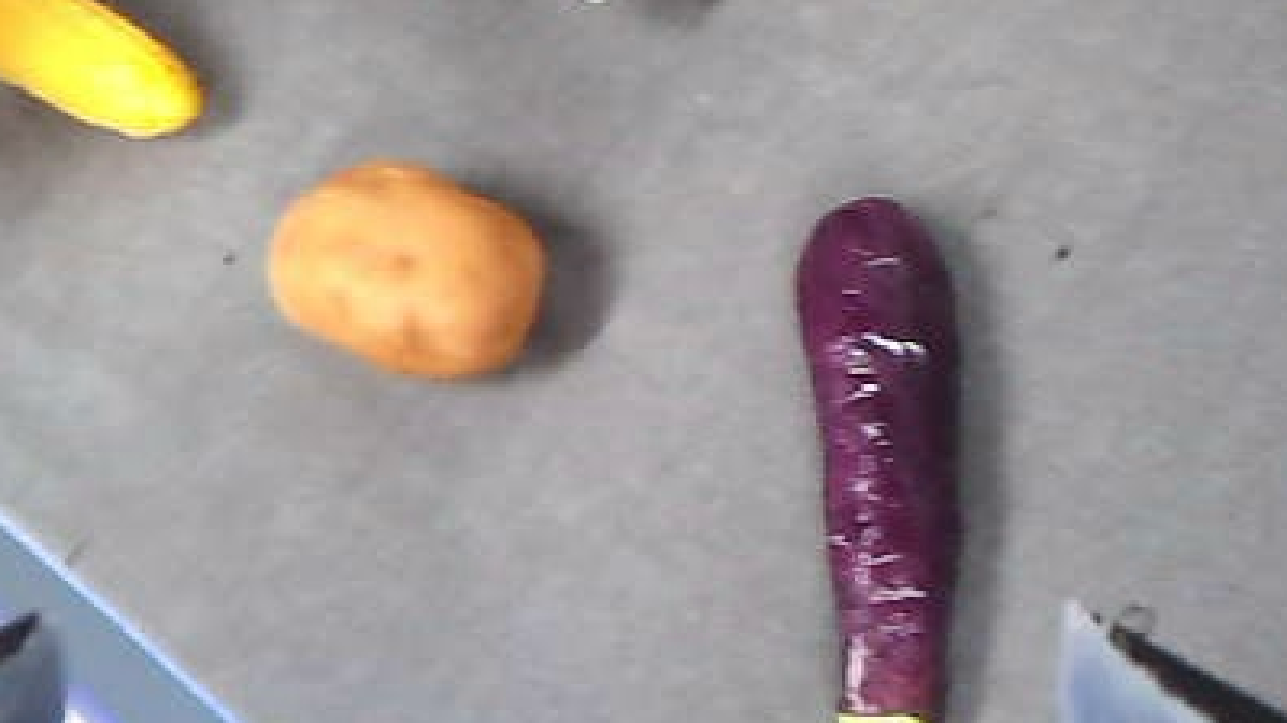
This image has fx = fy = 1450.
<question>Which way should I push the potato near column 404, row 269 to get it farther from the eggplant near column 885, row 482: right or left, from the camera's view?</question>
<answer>left</answer>
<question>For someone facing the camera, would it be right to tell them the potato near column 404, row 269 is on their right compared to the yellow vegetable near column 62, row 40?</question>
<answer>no</answer>
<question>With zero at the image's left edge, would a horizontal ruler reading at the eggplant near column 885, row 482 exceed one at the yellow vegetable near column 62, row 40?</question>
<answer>yes</answer>
